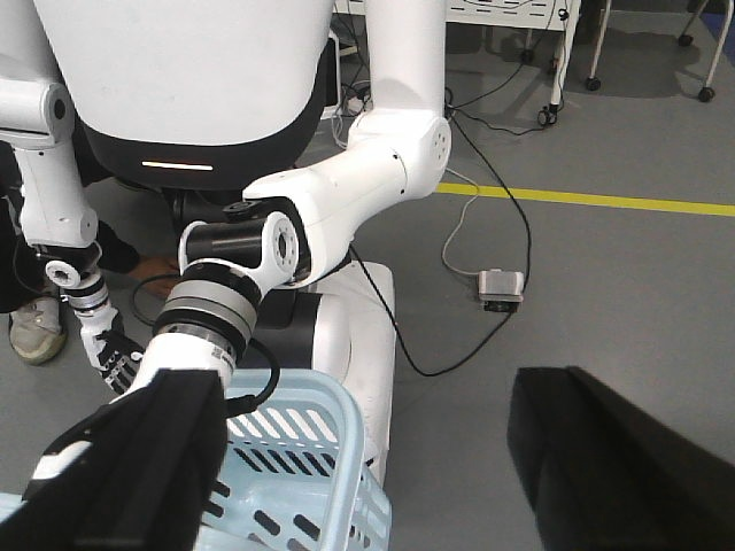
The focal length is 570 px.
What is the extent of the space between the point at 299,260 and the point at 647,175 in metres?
1.855

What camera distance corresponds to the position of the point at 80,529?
2.94 inches

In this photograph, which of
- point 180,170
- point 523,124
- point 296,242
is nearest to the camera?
point 296,242

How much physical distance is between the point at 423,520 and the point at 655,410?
0.601m

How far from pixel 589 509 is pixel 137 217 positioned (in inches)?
73.36

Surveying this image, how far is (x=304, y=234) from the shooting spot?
451mm

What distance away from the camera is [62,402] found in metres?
1.310

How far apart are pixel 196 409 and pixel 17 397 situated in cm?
147.6

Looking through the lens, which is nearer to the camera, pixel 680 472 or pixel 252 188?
pixel 680 472

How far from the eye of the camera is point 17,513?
7.7cm

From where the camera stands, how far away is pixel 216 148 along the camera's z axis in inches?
23.14

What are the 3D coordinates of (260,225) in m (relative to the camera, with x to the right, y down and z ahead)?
(-0.076, -0.022, 0.403)

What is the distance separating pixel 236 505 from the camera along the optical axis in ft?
1.896

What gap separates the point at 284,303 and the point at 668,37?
8.945 ft

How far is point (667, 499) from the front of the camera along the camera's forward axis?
77mm

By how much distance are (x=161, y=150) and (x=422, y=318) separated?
1.023 metres

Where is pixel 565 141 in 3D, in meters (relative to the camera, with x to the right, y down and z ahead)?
(0.744, -0.434, 2.139)

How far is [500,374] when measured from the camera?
138.0 cm

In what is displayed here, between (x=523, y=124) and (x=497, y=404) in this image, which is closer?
(x=497, y=404)

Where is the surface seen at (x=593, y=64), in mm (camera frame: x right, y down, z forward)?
(950, -812, 2405)

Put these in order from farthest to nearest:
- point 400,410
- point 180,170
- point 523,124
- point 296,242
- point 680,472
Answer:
point 523,124, point 400,410, point 180,170, point 296,242, point 680,472

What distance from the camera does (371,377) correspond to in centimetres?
101.4

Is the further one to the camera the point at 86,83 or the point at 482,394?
the point at 482,394
